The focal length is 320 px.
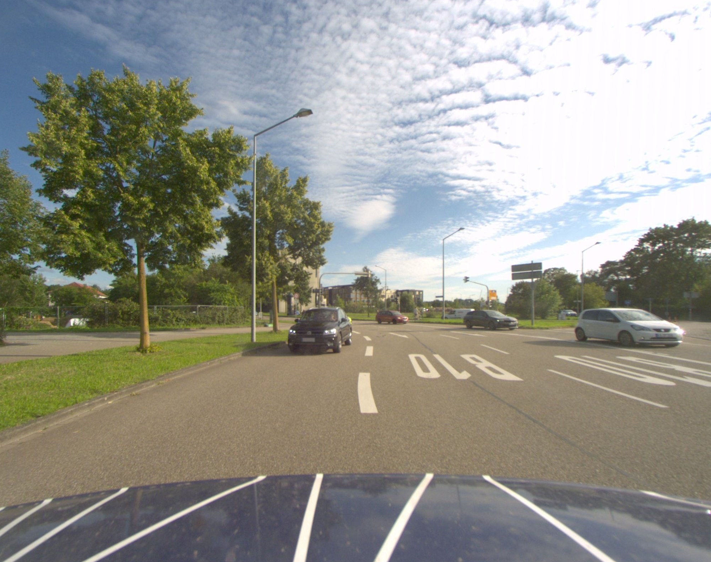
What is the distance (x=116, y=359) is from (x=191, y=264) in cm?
466

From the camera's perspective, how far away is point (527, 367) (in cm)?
928

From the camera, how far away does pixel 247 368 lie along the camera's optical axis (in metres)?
8.91

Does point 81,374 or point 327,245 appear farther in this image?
point 327,245

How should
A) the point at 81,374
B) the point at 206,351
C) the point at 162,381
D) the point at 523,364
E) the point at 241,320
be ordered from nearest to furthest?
the point at 162,381, the point at 81,374, the point at 523,364, the point at 206,351, the point at 241,320

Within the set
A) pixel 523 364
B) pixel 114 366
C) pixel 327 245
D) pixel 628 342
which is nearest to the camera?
pixel 114 366

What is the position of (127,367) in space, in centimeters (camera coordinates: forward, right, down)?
(810, -629, 236)

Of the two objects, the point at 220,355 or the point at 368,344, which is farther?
the point at 368,344

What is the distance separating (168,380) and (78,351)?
7.29 metres

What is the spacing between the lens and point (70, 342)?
12753mm

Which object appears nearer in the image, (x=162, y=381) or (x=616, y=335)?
(x=162, y=381)

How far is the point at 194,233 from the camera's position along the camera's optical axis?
10464 millimetres

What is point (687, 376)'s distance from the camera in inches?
320

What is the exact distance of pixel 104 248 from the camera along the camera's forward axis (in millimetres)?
7671

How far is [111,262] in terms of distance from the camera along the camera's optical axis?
25.7 feet

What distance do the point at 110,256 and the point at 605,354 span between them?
15634 millimetres

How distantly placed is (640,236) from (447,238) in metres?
65.2

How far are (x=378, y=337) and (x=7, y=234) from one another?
17.3 meters

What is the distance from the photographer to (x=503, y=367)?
931cm

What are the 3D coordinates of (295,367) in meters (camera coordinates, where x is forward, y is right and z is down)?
(9.05, -1.80, 2.50)

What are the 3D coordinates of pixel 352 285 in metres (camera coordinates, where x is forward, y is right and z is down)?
(71.23, -1.12, 1.07)

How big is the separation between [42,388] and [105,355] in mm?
4460

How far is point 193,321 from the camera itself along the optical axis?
27391mm
